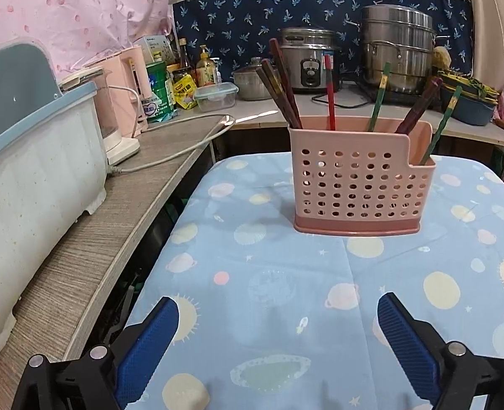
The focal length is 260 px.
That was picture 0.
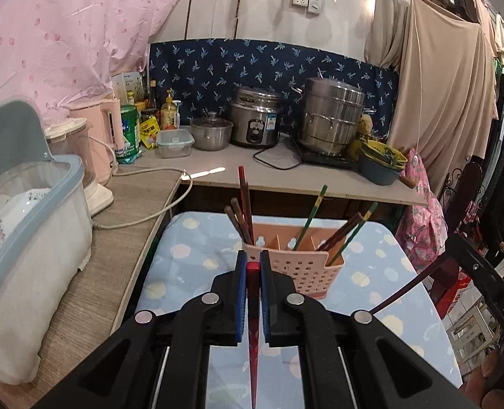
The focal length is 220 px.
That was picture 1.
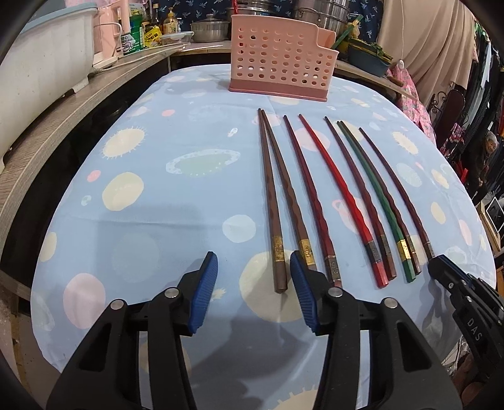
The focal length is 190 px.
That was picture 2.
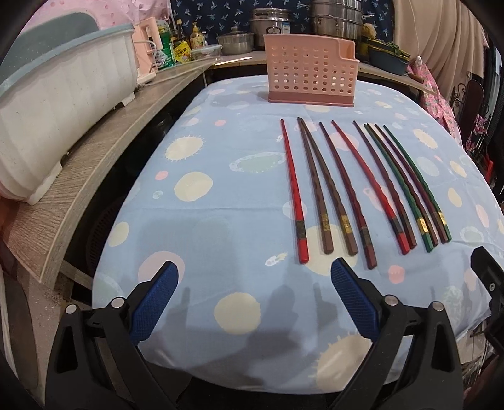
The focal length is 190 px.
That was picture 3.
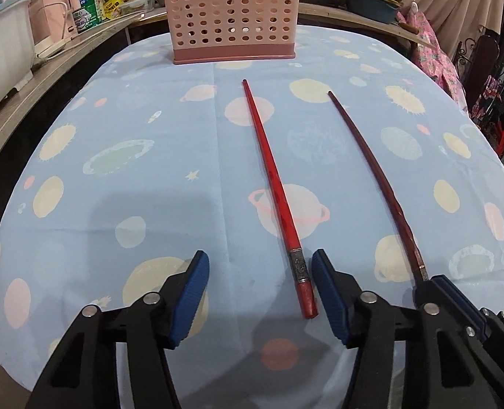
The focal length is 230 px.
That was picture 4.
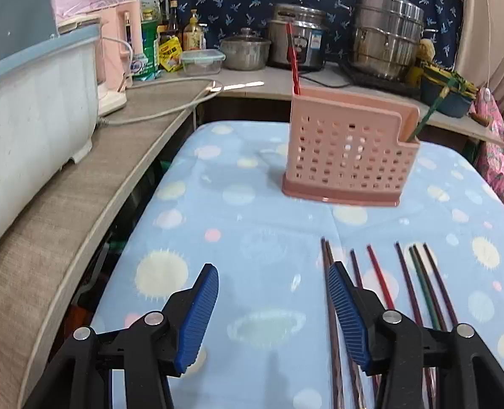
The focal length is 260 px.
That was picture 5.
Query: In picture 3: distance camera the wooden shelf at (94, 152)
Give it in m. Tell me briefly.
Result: Estimated at 0.194 m.
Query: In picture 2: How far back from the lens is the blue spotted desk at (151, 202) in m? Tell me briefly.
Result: Roughly 0.151 m.
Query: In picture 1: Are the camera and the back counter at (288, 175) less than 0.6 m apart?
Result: no
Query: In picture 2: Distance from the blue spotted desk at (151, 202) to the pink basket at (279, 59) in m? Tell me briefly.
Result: Estimated: 0.287 m.
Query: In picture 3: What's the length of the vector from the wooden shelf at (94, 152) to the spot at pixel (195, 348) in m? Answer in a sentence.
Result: That's roughly 0.264 m.
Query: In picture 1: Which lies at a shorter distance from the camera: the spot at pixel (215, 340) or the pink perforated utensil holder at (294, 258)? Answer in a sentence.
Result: The spot at pixel (215, 340) sits closer.
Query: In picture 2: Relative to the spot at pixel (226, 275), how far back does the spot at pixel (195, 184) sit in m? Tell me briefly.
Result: 0.045 m more distance.
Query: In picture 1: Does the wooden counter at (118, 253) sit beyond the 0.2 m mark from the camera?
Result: yes
